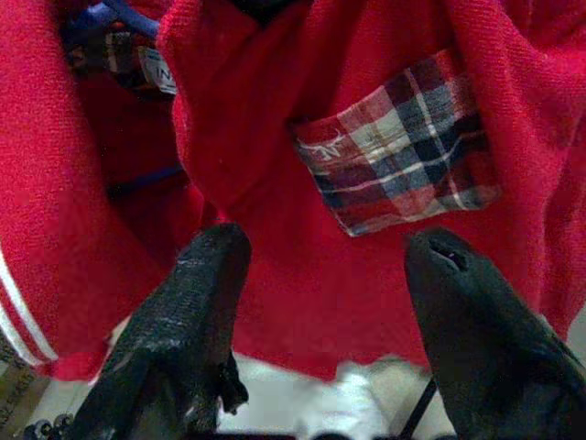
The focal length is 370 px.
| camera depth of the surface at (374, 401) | 638 mm |
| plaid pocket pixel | (398, 152) |
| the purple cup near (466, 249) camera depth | No purple cup in this image |
